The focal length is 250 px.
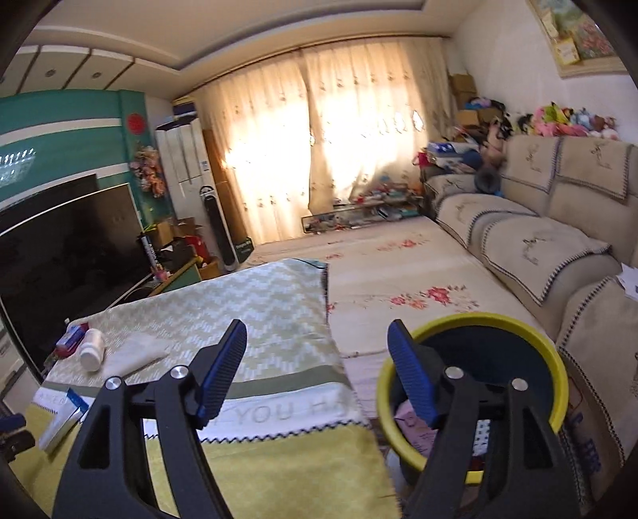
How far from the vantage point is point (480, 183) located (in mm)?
1637

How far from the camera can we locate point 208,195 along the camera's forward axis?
226.0 centimetres

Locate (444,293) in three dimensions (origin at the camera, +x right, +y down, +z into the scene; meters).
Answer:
(0.646, 0.158, 1.130)

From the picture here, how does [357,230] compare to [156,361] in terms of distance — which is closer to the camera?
[156,361]

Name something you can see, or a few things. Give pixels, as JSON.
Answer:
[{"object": "yellow-rimmed trash bin", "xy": [558, 383]}, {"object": "sofa", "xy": [558, 248]}]

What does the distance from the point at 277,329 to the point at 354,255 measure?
158.3 centimetres

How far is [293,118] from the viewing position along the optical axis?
2.450m

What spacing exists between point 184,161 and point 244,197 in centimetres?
89.1

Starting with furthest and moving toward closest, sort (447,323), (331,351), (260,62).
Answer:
(260,62), (447,323), (331,351)

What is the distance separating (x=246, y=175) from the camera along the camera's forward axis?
9.029 feet

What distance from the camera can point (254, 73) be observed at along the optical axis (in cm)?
220.8

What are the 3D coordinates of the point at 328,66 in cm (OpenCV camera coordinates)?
(12.8, -221.4, 212.3)

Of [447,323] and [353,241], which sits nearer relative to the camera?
[447,323]

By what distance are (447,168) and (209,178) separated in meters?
2.441

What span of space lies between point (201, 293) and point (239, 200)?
8.878ft

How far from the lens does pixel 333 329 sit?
110.8cm

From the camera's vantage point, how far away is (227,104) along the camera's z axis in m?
2.394

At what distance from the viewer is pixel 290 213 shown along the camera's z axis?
9.534ft
